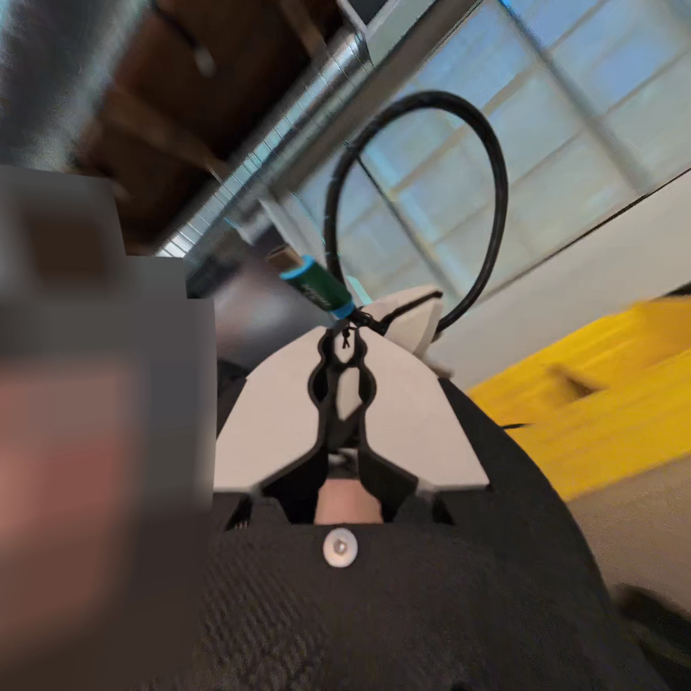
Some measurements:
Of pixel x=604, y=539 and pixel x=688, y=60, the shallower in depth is pixel x=604, y=539.
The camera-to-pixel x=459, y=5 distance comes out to two hundred thirty-three centimetres.
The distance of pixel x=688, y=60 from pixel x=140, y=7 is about three hundred forty-one centimetres.
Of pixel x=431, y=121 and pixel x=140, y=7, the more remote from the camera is pixel x=431, y=121.
